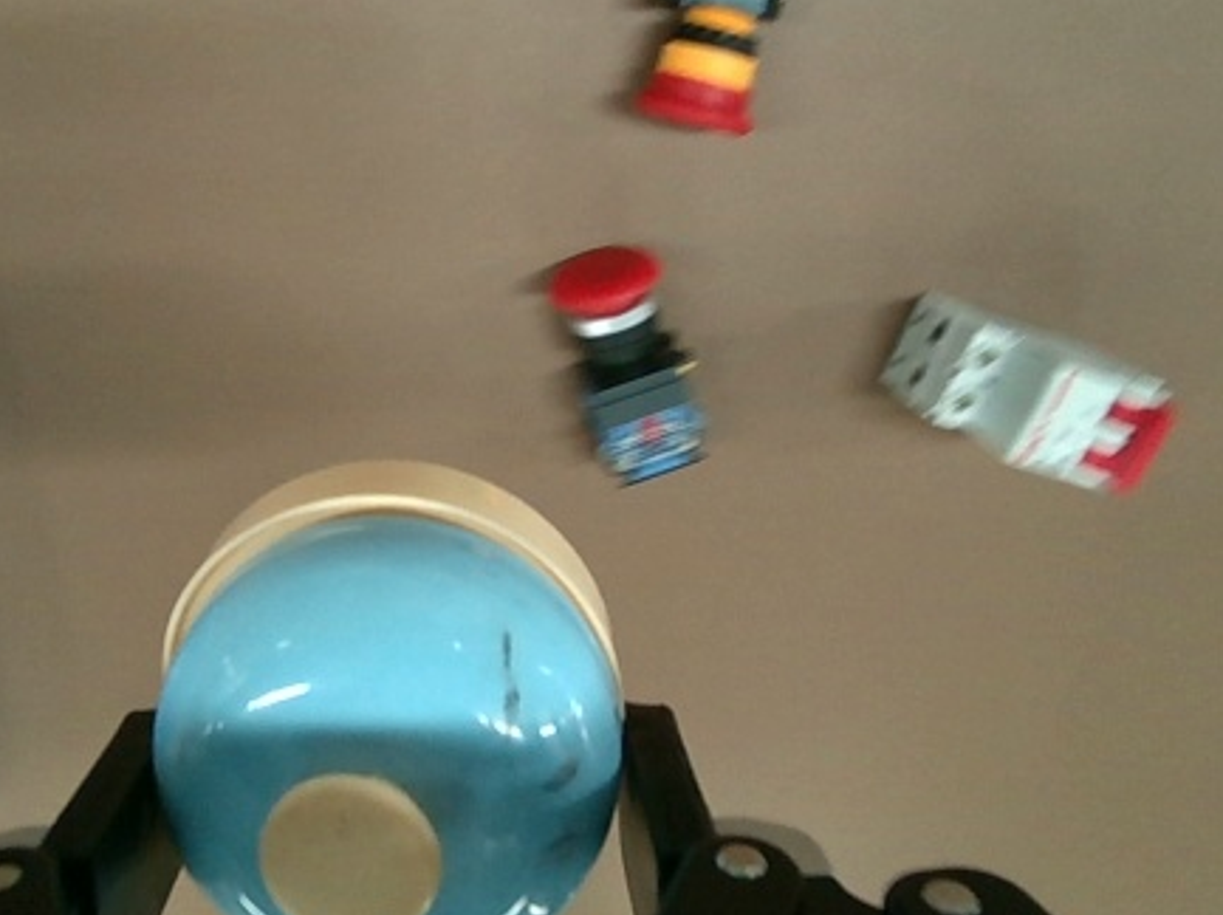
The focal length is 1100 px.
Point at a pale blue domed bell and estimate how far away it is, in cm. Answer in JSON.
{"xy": [388, 752], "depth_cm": 11.6}
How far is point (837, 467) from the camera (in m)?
0.429
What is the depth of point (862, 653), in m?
0.463
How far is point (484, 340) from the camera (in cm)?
39.2
